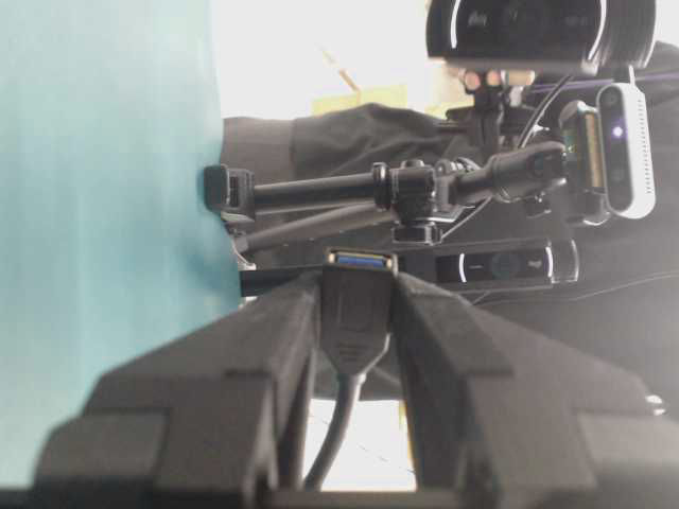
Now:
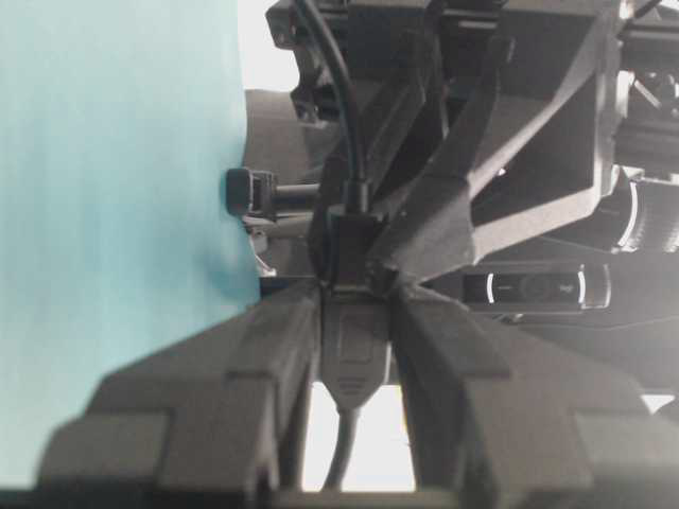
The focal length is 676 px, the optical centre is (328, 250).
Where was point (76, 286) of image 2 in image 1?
[52, 272]
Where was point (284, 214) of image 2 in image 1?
[265, 212]
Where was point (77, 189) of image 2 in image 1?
[51, 178]
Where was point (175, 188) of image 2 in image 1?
[151, 183]
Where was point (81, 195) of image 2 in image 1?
[55, 184]
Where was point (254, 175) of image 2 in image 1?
[231, 172]
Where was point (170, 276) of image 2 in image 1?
[148, 268]
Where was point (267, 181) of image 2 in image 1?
[245, 180]
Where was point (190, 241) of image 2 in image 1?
[168, 235]
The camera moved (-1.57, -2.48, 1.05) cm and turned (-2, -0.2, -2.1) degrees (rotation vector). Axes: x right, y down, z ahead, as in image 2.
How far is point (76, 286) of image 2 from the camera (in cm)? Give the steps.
Same point in image 1: (52, 272)
Lens distortion: small
Corrected for the turn = (52, 272) rotated by (2, 0.2, 2.1) degrees = (55, 238)
Disparity in y = 238 - 286 = -48 px
Pixels from centre = 238 - 250 = -12 px
Depth = (focal length * move down - pixels from centre * move ahead) / disparity = (676 * (-2.48) - (-12) * 1.05) / (-48) = (-1676.48 - (-12.6)) / (-48) = -1663.88 / (-48) = 34.7 cm
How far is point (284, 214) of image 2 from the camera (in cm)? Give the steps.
Same point in image 1: (265, 212)
Lens distortion: small
Corrected for the turn = (265, 212) rotated by (2, 0.2, 2.1) degrees = (269, 186)
Disparity in y = 186 - 214 = -28 px
Pixels from centre = 186 - 250 = -64 px
Depth = (focal length * move down - pixels from centre * move ahead) / disparity = (676 * (-2.48) - (-64) * 1.05) / (-28) = (-1676.48 - (-67.2)) / (-28) = -1609.28 / (-28) = 57.5 cm
